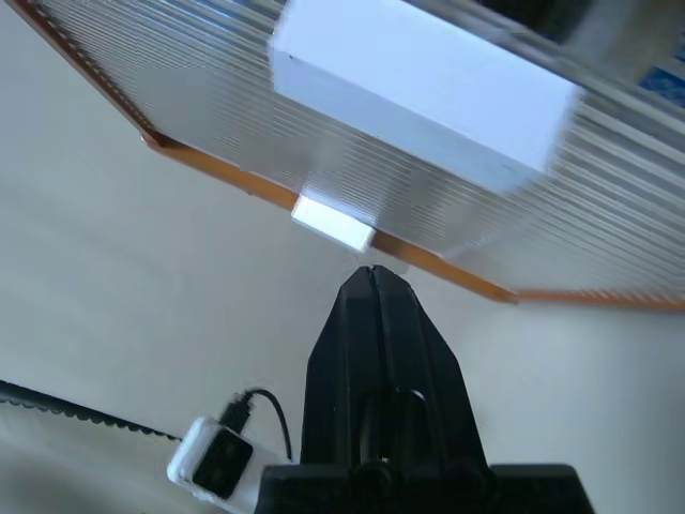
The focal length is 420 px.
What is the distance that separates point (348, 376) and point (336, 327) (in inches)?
0.49

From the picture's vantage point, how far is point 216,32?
14.6 cm

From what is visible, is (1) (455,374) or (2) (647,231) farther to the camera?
(2) (647,231)

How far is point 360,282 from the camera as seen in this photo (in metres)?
0.09

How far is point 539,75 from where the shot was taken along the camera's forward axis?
0.295 ft

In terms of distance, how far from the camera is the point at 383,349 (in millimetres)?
72

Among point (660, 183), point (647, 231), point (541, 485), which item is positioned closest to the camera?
point (541, 485)

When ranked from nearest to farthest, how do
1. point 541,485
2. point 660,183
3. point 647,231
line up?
point 541,485, point 660,183, point 647,231

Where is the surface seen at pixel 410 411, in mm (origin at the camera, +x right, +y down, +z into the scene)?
(12, 25, 68)

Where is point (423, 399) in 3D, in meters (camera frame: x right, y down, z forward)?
(0.014, 0.022, 0.066)

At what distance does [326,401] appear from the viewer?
68 millimetres

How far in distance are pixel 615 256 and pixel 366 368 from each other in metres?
0.18

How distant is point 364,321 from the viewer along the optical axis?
0.254 ft

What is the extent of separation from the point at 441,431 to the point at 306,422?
2.1cm

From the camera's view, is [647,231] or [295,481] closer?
[295,481]

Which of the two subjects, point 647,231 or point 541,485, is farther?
point 647,231

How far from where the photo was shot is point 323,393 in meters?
0.07

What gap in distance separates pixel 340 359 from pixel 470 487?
0.03m

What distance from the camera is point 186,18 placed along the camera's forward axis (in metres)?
0.14

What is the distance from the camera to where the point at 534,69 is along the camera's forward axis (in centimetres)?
9.0

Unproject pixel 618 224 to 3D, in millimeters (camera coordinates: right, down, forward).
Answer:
(114, -14, 165)

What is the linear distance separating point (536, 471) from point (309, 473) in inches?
1.27
